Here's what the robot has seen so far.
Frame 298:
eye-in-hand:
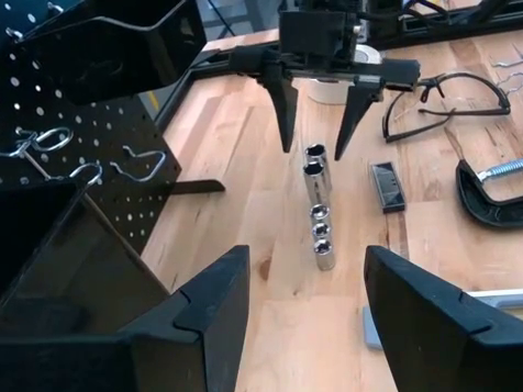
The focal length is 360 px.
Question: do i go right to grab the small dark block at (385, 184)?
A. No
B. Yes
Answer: B. Yes

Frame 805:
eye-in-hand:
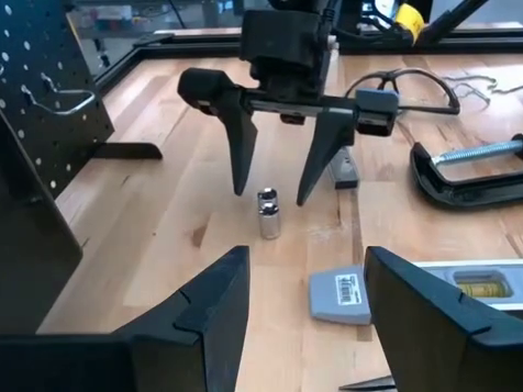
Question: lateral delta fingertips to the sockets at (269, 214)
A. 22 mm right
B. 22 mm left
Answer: B. 22 mm left

